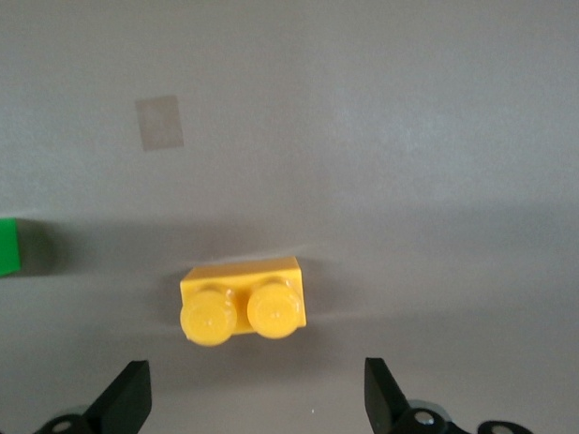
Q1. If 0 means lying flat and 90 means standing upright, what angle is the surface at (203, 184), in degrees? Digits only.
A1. 0

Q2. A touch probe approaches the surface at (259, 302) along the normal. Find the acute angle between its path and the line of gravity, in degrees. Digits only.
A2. 17

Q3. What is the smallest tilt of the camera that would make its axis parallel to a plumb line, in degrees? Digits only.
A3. 6

